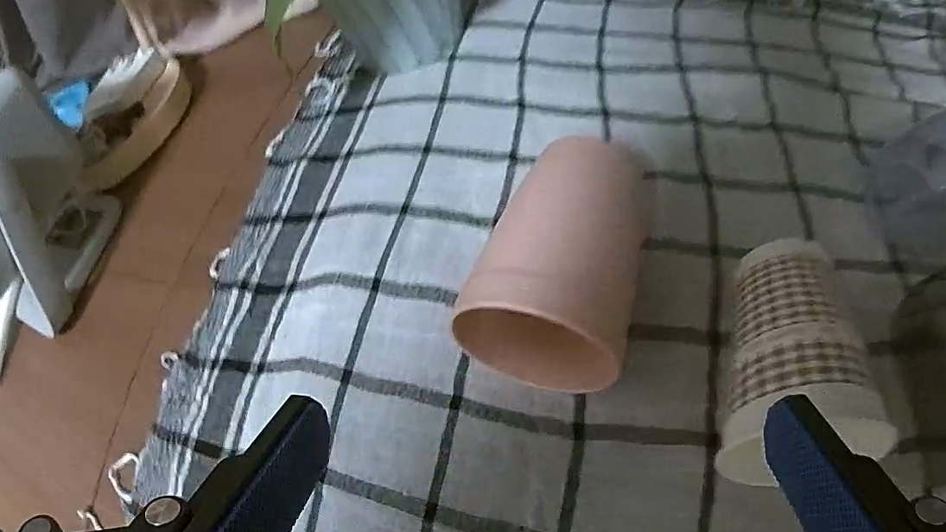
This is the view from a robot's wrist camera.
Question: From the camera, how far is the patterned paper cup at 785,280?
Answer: 20.6 centimeters

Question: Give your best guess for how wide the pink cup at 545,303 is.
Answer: 6.7 centimeters

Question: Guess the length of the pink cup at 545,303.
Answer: 12.0 centimeters

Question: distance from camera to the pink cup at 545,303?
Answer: 19.2 centimeters

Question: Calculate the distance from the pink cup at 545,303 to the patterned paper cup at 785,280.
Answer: 10.2 centimeters

